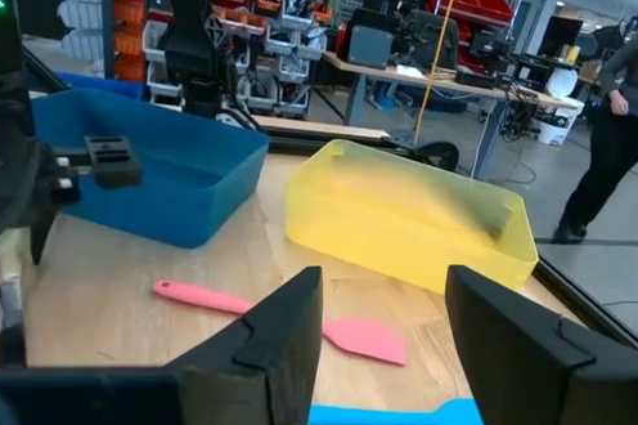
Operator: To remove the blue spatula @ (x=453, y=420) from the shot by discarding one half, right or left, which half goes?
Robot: right
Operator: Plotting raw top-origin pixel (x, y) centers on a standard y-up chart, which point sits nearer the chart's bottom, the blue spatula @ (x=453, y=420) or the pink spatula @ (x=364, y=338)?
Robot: the pink spatula
